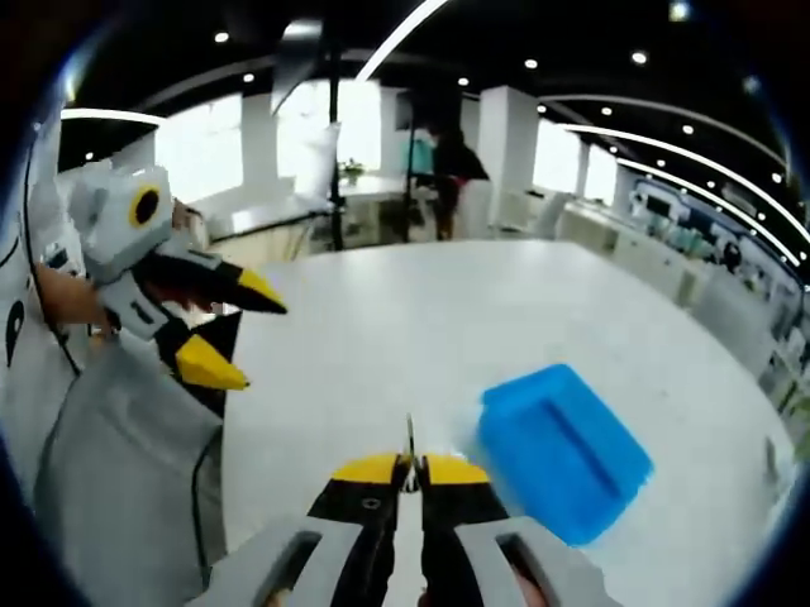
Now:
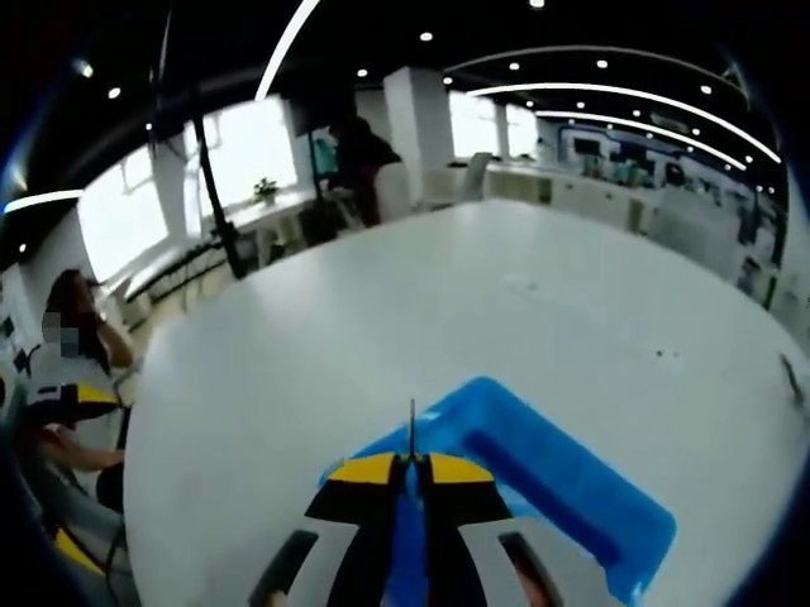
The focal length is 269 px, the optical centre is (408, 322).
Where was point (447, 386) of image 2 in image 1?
[531, 373]
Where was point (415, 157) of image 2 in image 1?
[498, 176]
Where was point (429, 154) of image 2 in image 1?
[510, 177]
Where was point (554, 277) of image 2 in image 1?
[606, 324]
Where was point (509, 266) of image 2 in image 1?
[576, 306]
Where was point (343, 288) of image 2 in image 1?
[453, 287]
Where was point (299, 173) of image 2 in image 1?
[385, 162]
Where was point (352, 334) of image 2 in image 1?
[466, 324]
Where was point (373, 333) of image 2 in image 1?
[482, 327]
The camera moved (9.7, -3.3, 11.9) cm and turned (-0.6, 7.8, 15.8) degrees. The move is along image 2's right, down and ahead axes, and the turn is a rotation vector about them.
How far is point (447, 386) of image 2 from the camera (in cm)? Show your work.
Same point in image 1: (531, 373)
Lens distortion: too large to triangulate
Estimated depth ≈ 23.3 cm
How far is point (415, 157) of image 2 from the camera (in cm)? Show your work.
Same point in image 1: (498, 176)
Lens distortion: too large to triangulate
Estimated depth ≈ 309.5 cm
